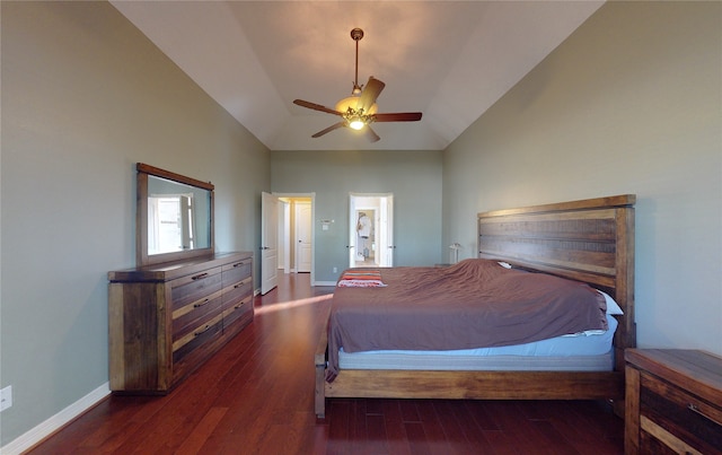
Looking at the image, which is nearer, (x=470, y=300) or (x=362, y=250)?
(x=470, y=300)

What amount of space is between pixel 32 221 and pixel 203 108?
2282mm

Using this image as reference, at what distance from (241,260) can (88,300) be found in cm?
151

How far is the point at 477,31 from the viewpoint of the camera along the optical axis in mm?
2740

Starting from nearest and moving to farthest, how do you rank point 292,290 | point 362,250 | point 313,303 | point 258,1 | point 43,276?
point 43,276 < point 258,1 < point 313,303 < point 292,290 < point 362,250

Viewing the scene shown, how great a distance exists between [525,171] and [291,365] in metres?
3.17

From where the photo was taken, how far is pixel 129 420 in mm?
1740

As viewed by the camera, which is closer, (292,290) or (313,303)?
(313,303)

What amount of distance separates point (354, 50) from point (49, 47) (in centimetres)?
255

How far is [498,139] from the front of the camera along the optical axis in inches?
138

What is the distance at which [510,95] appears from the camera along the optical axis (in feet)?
10.4

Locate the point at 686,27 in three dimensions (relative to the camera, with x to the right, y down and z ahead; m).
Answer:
(1.83, -1.12, 1.48)

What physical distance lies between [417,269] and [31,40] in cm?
370

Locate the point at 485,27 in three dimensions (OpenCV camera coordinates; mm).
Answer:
(1258, -2015, 2654)

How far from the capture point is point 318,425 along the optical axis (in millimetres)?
1706

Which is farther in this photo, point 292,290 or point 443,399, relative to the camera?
point 292,290

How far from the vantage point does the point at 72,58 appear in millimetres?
1739

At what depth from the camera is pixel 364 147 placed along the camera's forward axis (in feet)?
18.7

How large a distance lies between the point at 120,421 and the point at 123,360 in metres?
0.43

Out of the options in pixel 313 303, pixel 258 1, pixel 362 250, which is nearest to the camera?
pixel 258 1

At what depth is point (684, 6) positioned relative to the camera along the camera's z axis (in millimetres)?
1484

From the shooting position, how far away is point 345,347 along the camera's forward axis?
175cm

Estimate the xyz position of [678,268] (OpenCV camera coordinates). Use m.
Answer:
(1.87, 0.24, 1.55)
